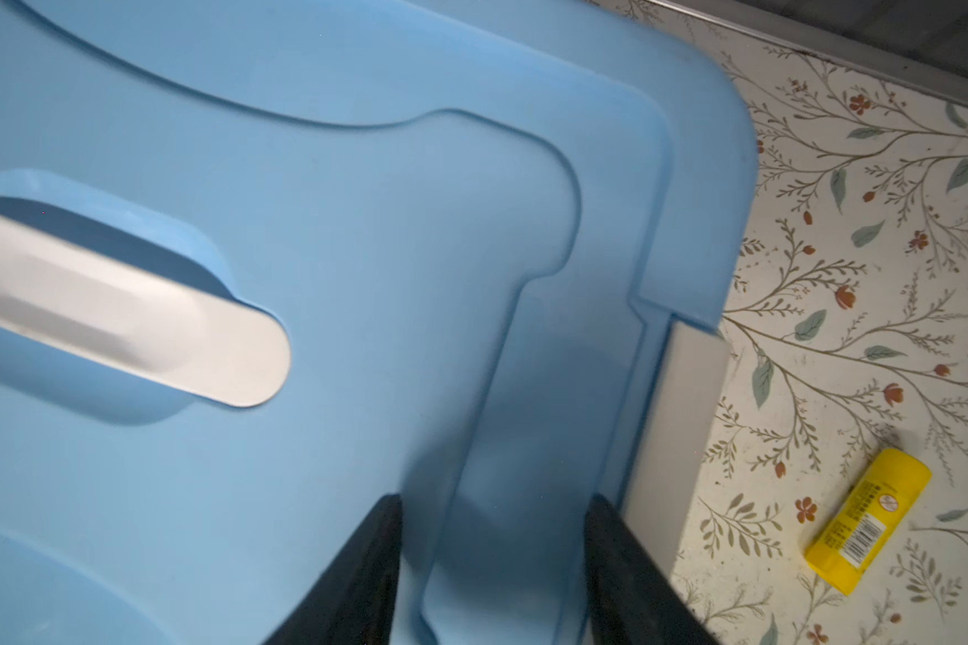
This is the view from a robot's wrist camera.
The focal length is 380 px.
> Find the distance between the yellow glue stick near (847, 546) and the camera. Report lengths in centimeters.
24.7 cm
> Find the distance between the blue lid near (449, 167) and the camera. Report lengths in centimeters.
10.4 cm
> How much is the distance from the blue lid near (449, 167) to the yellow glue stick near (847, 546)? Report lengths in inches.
13.4 in
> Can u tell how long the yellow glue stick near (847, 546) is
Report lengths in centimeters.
9.7 cm
